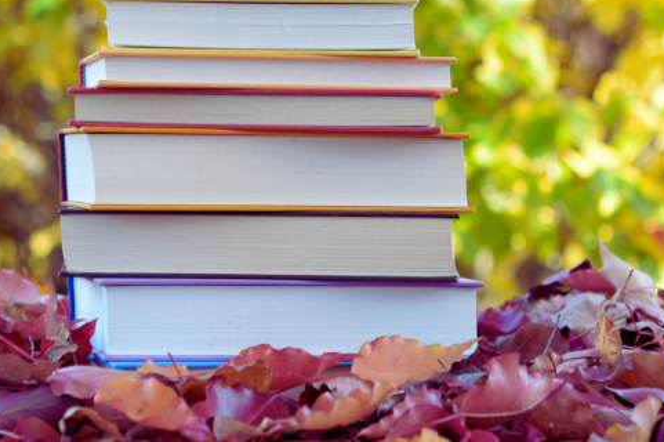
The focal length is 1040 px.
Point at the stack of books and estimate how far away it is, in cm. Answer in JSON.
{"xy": [262, 183], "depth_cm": 60.9}
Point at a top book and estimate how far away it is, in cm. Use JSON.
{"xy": [260, 22], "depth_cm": 62.6}
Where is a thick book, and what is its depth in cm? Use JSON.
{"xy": [262, 169], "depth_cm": 60.7}
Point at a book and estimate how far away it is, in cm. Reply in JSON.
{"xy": [265, 314], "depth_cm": 60.3}
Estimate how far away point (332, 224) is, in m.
0.604
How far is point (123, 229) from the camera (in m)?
0.604
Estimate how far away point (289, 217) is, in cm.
60.1
